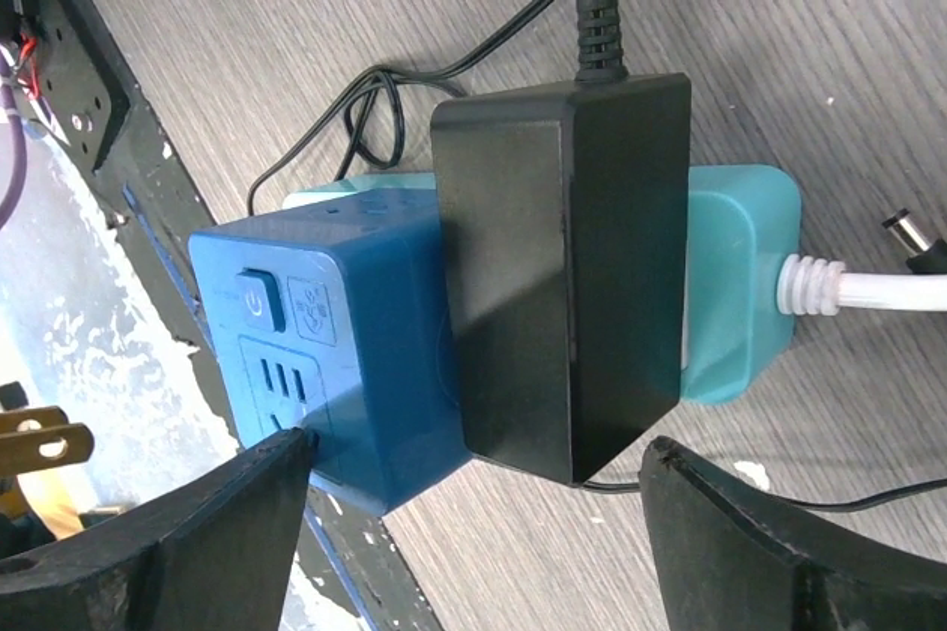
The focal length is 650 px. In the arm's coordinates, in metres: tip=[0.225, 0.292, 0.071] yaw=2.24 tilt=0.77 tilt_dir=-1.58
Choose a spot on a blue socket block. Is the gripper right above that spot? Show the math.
Blue socket block: at (316, 274)
Going straight down, the gripper lands at: (474, 447)
Offset right in the image ≈ -0.014 m
Offset up in the image ≈ 0.045 m
Image right, in the arm's axes = (cos(yaw), sin(yaw)) = (cos(2.24), sin(2.24)) = (-0.620, 0.784)
Image up, in the arm's axes = (-sin(yaw), cos(yaw)) = (-0.784, -0.620)
Move = offset right * image right + offset up * image up = -0.014 * (-0.620, 0.784) + 0.045 * (-0.784, -0.620) = (-0.027, -0.039) m
Target = tip + move = (0.225, 0.292) + (-0.027, -0.039) = (0.198, 0.253) m
Distance to move = sqrt((-0.027)^2 + (-0.039)^2) = 0.047 m
Lined up (within 0.02 m)? 0.047 >= 0.02, so no
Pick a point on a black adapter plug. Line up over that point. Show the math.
Black adapter plug: at (564, 153)
Going straight down, the gripper lands at: (474, 447)
Offset right in the image ≈ 0.027 m
Offset up in the image ≈ 0.067 m
Image right, in the arm's axes = (cos(yaw), sin(yaw)) = (cos(2.24), sin(2.24)) = (-0.620, 0.784)
Image up, in the arm's axes = (-sin(yaw), cos(yaw)) = (-0.784, -0.620)
Move = offset right * image right + offset up * image up = 0.027 * (-0.620, 0.784) + 0.067 * (-0.784, -0.620) = (-0.069, -0.020) m
Target = tip + move = (0.225, 0.292) + (-0.069, -0.020) = (0.156, 0.272) m
Distance to move = sqrt((-0.069)^2 + (-0.020)^2) = 0.072 m
Lined up before the move (within 0.02 m)? 0.072 >= 0.02, so no
